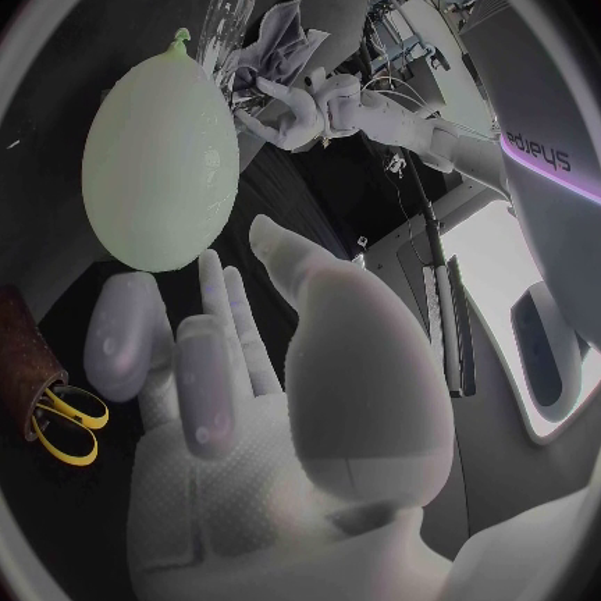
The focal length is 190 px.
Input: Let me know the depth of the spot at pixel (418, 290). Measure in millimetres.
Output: 1813 millimetres
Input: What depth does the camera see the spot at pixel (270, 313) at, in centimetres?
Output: 108.7 centimetres
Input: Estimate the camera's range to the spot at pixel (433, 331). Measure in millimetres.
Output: 516 millimetres
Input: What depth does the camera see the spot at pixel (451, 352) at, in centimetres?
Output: 46.7 centimetres
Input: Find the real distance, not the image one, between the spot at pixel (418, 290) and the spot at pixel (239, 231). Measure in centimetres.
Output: 181.2 centimetres
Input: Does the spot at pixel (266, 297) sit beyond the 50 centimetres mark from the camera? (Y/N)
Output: Y
